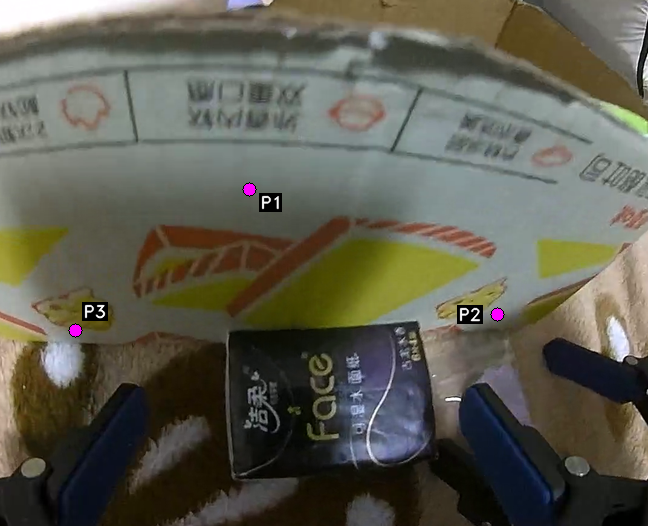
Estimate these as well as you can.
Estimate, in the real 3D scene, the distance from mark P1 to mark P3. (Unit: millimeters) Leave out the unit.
84
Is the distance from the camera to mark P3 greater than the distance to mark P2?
no
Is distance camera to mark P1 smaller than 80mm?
yes
